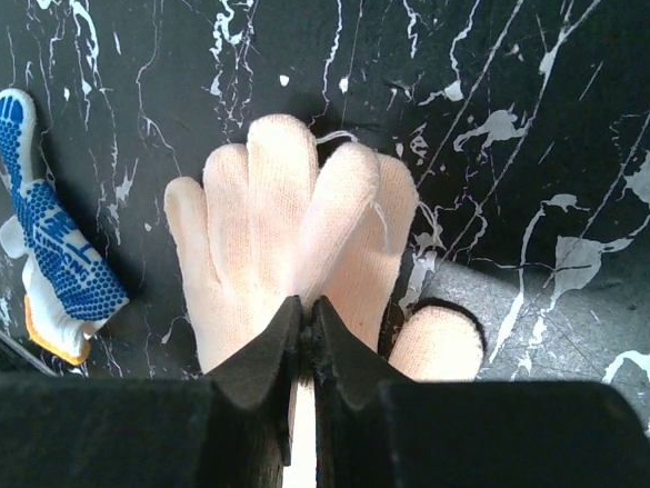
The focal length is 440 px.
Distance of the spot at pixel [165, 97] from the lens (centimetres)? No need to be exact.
21cm
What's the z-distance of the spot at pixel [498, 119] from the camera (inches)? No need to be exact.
5in
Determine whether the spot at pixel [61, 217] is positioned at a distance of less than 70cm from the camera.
yes
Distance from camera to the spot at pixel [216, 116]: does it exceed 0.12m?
yes
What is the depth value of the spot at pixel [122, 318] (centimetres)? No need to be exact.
29cm
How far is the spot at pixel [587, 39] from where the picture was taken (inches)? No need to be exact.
5in
